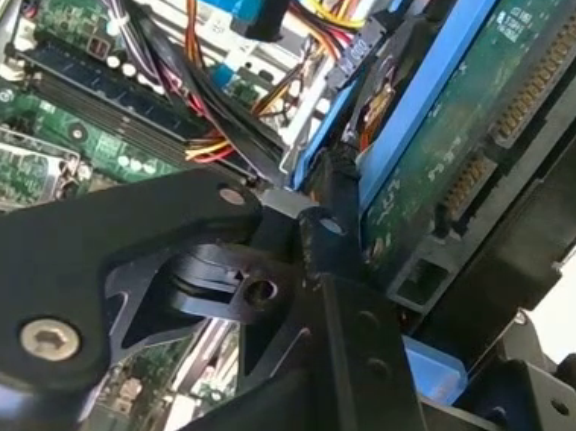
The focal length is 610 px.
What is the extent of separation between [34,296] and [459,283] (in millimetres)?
73

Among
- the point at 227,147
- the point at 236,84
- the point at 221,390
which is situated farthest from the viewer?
the point at 221,390

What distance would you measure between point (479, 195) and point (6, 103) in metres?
0.333

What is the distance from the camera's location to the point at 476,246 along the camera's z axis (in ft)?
0.350

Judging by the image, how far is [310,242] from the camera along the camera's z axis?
0.113m

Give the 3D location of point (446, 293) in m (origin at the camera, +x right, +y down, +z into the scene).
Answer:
(0.030, 0.015, 0.112)

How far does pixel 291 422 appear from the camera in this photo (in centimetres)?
7.3

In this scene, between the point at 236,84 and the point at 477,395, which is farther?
the point at 236,84

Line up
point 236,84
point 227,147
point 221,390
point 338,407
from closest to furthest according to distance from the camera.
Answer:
point 338,407
point 227,147
point 236,84
point 221,390

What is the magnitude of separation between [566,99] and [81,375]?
0.081 meters

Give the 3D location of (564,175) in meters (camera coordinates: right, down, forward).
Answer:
(0.047, -0.007, 0.098)

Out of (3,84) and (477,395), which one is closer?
(477,395)

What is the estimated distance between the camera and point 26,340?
66 millimetres

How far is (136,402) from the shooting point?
0.442 metres

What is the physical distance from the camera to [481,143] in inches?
4.02

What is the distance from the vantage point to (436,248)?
107 millimetres

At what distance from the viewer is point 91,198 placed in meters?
0.093

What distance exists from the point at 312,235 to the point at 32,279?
0.054 metres

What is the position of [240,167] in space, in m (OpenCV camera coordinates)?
(-0.027, -0.028, 0.358)

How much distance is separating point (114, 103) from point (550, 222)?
0.281 meters

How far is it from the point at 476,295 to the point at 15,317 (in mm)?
78

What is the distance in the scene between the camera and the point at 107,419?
0.426 m

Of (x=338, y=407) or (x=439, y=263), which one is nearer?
(x=338, y=407)
